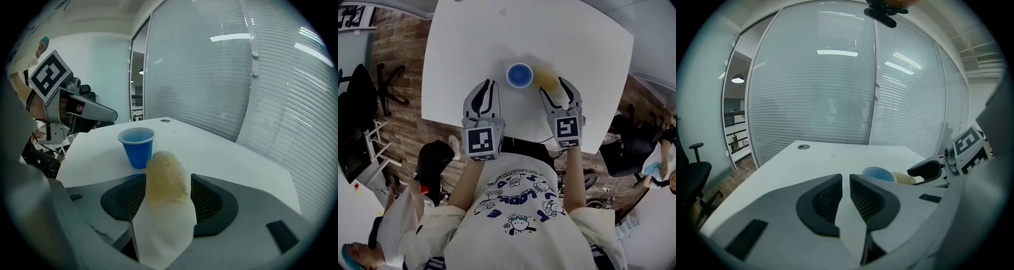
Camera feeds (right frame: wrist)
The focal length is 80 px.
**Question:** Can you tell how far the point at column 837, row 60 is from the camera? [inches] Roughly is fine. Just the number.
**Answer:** 16

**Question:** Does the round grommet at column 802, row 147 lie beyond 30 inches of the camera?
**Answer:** No.

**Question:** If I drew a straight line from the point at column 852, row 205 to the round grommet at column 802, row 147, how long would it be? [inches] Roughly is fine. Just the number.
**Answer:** 14

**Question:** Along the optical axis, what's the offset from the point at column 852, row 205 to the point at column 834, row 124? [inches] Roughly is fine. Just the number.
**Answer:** 15

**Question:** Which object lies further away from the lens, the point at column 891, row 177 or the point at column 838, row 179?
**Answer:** point at column 891, row 177

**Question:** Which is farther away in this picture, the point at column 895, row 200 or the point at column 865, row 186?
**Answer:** point at column 865, row 186

